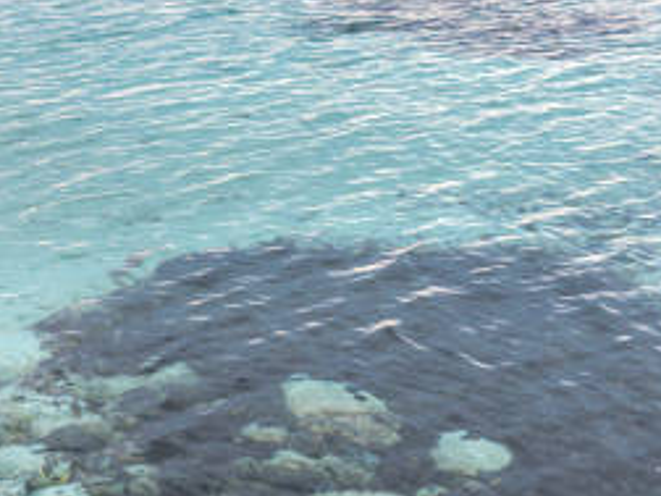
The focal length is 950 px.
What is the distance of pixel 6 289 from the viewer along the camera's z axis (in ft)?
36.6

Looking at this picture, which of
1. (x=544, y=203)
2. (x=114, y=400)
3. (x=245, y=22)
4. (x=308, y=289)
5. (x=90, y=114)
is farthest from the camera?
(x=245, y=22)

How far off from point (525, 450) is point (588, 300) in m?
3.22

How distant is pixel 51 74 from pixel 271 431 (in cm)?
1455

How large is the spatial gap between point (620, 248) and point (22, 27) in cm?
1876

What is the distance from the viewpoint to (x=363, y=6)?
28603 millimetres

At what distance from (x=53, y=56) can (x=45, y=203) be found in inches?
383

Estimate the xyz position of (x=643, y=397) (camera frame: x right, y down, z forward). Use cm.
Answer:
(292, 140, 892)

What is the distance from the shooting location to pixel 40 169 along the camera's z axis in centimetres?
1504

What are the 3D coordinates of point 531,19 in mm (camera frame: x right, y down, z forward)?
(5561, -6330, 26655)

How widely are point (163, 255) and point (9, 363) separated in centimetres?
297

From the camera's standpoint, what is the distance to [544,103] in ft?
62.3

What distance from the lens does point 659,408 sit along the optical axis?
8.74 metres

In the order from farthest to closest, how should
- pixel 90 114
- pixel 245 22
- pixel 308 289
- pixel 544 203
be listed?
pixel 245 22
pixel 90 114
pixel 544 203
pixel 308 289

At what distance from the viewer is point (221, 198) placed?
14006 millimetres

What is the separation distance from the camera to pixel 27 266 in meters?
11.8

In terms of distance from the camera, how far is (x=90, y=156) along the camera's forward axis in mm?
15703

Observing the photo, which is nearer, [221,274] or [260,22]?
[221,274]

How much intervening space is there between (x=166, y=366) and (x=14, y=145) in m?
8.15

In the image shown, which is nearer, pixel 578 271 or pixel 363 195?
pixel 578 271

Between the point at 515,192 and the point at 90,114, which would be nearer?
the point at 515,192

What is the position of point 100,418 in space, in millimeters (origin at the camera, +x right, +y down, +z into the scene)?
(-2075, 1541, 8568)

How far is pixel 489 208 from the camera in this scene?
13.6 m
